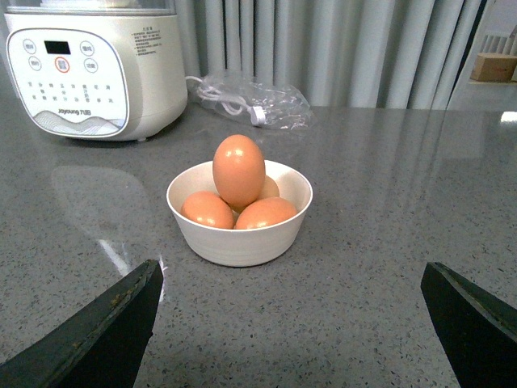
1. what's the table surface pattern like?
dark grey with fine speckles
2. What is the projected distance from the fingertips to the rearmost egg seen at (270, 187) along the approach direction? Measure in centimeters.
The rearmost egg seen at (270, 187) is 17.8 cm ahead.
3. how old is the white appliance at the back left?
can't tell its age from a photo
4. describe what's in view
A white bowl of brown eggs sits on a dark speckled table, with a white appliance and a clear plastic bag holding a white cable behind it, and dark gripper fingers at the bottom corners.
